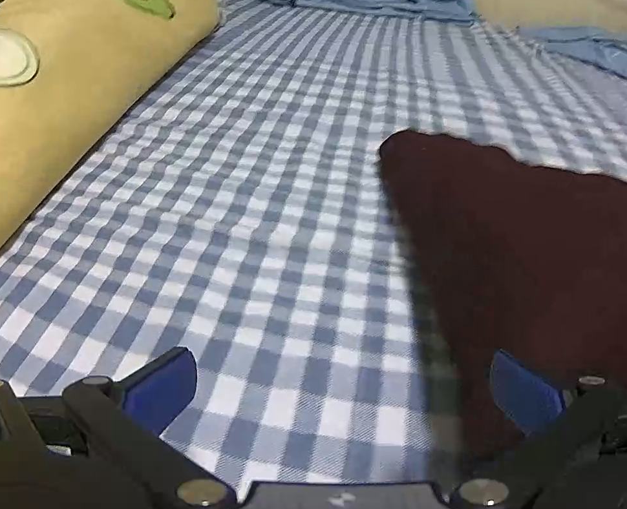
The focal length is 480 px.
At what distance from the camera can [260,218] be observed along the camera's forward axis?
391 millimetres

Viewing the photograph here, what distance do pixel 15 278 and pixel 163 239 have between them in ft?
0.394

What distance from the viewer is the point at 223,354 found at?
0.278m

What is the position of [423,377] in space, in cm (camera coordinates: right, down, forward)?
(6.5, 7.4, 27.7)

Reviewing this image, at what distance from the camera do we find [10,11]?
416 mm

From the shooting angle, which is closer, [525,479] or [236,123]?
[525,479]

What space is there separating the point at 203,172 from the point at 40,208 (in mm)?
158

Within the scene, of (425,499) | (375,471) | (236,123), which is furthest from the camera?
(236,123)

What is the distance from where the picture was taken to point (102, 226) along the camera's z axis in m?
0.362

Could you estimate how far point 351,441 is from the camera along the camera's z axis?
24.0 centimetres

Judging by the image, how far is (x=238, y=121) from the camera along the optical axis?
537mm

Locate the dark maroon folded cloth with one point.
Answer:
(565, 280)

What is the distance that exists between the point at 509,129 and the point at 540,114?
12.8 cm

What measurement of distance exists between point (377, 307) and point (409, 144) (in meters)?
0.175

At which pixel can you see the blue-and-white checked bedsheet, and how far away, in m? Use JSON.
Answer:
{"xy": [242, 209], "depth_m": 0.400}

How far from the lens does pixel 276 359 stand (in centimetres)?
28.0

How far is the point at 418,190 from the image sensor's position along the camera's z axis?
371 mm

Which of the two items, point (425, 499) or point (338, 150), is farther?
point (338, 150)

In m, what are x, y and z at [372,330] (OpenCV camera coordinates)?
(0.038, 0.049, 0.305)
